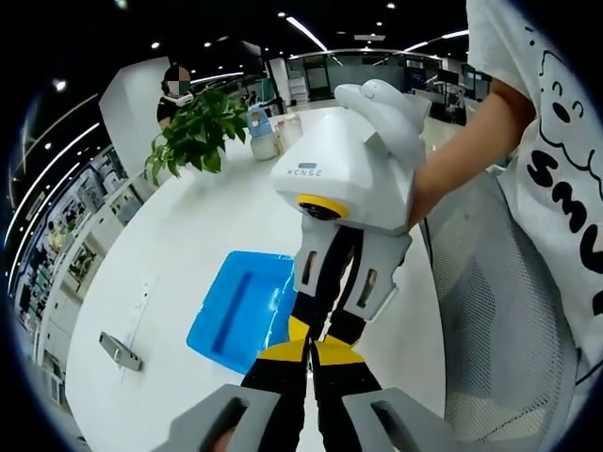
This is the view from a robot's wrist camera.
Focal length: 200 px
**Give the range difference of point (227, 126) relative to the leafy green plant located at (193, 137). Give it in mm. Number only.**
71

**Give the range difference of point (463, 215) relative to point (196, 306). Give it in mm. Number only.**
-55

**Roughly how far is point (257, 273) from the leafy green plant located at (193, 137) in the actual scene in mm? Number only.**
441

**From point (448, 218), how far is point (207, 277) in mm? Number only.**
469

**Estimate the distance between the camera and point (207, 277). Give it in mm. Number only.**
356

